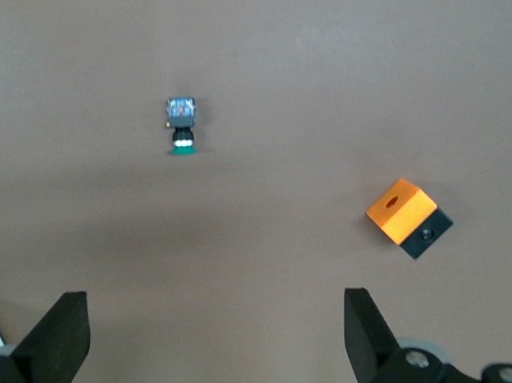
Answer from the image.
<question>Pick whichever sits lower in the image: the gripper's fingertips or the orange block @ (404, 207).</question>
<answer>The gripper's fingertips are lower in the image.</answer>
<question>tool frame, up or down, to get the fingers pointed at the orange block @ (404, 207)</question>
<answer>Go down.</answer>
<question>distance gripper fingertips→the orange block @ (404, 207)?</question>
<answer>That's about 448 mm.</answer>
